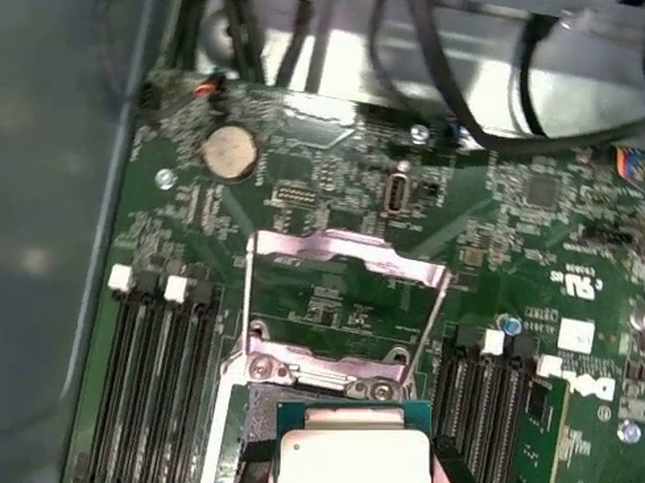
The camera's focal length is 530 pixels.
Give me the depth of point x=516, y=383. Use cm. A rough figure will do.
19cm, roughly.
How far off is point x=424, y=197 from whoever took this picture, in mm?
I'd say 205mm.
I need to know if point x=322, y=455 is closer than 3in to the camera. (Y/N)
N.
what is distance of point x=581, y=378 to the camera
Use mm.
Point x=581, y=378 sits about 201mm away.
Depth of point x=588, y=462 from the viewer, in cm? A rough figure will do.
Its depth is about 20cm.
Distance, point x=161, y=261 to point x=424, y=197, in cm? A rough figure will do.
Best guess: 11cm.
